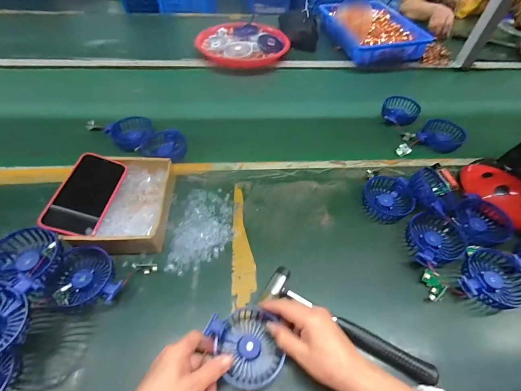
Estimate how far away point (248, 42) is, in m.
0.89
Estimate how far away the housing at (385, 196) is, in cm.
52.8
